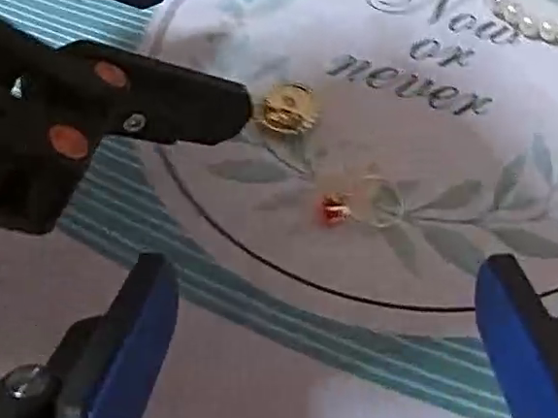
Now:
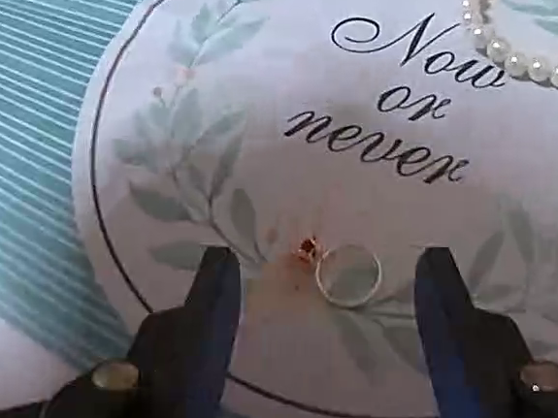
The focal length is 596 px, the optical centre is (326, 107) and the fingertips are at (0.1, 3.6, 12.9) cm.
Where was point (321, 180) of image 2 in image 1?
[362, 111]
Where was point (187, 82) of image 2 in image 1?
[238, 32]
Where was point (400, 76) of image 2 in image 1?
[428, 31]
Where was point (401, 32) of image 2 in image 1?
out of view
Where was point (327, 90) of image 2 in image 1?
[364, 41]
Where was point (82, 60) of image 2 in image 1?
[138, 13]
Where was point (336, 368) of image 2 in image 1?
[380, 263]
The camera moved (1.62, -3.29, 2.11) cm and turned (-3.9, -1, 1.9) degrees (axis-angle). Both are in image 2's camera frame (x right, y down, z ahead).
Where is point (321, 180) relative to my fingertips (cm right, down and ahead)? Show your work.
Same point in image 1: (362, 111)
Lens distortion: small
Without the rotation = (362, 111) rotated by (3.9, 1, -1.9) degrees = (372, 69)
Parallax in y = 69 - 180 = -111 px
Pixels from centre = 69 - 107 = -38 px
Depth = (focal length * move down - pixels from centre * move ahead) / parallax = (596 * (-3.29) - (-38) * 2.11) / (-111) = (-1960.84 - (-80.18)) / (-111) = -1880.66 / (-111) = 16.9 cm
Right of the camera = (x - centre x) * depth / focal length = (321 - 326) * 16.9 / 596 = -0.1 cm
Down from the camera = (y - centre y) * depth / focal length = (180 - 107) * 16.9 / 596 = 2.1 cm
From the fingertips = (right, down, depth) - fingertips = (-0.1, 2.1, 16.9) - (0.1, 3.6, 12.9) = (-0.2, -1.5, 4.0) cm
Would the fingertips close on that exact spot? no
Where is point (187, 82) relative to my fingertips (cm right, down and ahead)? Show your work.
Same point in image 1: (238, 32)
Lens distortion: small
Without the rotation = (238, 32) rotated by (3.9, 1, -1.9) degrees = (245, -7)
Parallax in y = -7 - 82 = -89 px
Pixels from centre = -7 - 107 = -114 px
Depth = (focal length * move down - pixels from centre * move ahead) / parallax = (596 * (-3.29) - (-114) * 2.11) / (-89) = (-1960.84 - (-240.54)) / (-89) = -1720.3 / (-89) = 19.3 cm
Right of the camera = (x - centre x) * depth / focal length = (187 - 326) * 19.3 / 596 = -4.5 cm
Down from the camera = (y - centre y) * depth / focal length = (82 - 107) * 19.3 / 596 = -0.8 cm
From the fingertips = (right, down, depth) - fingertips = (-4.5, -0.8, 19.3) - (0.1, 3.6, 12.9) = (-4.6, -4.4, 6.4) cm
Would the fingertips close on that exact spot? no
